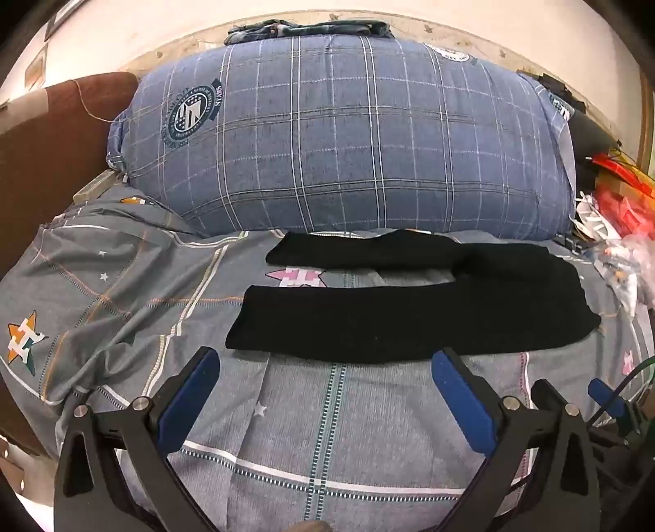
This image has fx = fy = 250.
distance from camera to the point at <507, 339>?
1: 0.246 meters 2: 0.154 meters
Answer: 1
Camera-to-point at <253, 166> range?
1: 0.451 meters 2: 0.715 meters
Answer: 1
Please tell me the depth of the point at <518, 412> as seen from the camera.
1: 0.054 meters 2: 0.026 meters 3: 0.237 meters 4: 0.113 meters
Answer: 1
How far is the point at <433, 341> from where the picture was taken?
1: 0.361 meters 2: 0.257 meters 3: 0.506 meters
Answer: 2
